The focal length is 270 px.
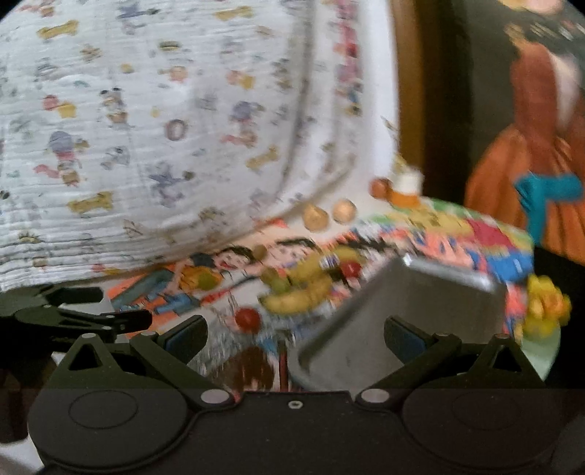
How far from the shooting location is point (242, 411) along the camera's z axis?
5.1cm

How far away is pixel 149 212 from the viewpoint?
37.5 cm

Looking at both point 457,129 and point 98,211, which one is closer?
point 98,211

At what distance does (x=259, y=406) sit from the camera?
0.174 feet

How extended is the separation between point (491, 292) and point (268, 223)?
0.440 meters

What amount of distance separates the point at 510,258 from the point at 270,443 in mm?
486

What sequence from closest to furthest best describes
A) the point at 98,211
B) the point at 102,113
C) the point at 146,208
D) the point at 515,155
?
the point at 102,113 → the point at 98,211 → the point at 146,208 → the point at 515,155

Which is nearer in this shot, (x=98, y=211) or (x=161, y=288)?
(x=98, y=211)

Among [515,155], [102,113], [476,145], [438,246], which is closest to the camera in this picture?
[102,113]

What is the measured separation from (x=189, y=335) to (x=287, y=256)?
0.388 metres

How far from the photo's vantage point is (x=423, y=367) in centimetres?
6.6

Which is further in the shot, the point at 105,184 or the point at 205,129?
the point at 205,129

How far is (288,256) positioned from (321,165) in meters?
0.229

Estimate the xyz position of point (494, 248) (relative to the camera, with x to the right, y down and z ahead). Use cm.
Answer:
(35.0, -0.6, 38.8)

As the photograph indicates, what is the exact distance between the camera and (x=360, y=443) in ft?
0.135

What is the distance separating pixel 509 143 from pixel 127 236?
38.73 inches

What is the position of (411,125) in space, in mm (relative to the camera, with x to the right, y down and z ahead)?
(315, -345, 639)

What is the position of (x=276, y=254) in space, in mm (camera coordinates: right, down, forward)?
(-35, 4, 492)

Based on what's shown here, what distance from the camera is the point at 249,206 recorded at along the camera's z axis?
0.497 metres

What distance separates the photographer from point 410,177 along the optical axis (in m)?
0.612

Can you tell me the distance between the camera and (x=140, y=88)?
0.296m

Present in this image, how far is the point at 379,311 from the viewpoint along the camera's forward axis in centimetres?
33.9

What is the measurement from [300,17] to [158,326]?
1.985 feet
